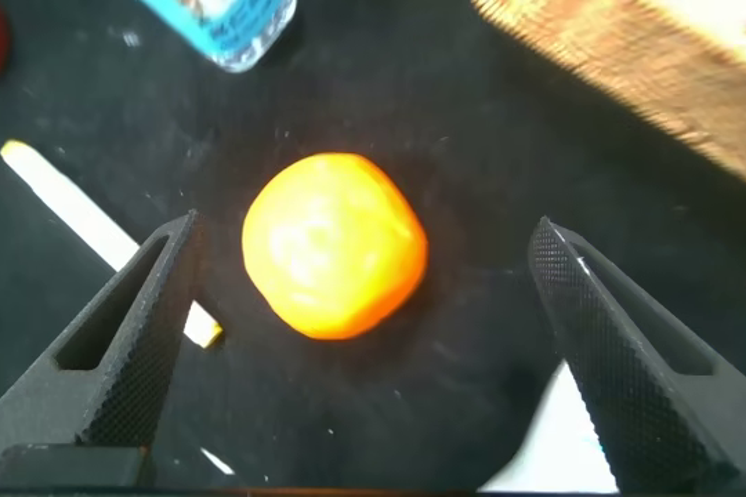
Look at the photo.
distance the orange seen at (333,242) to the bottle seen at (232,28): 10.6 cm.
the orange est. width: 6.6 cm.
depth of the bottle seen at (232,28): 18.9 cm.
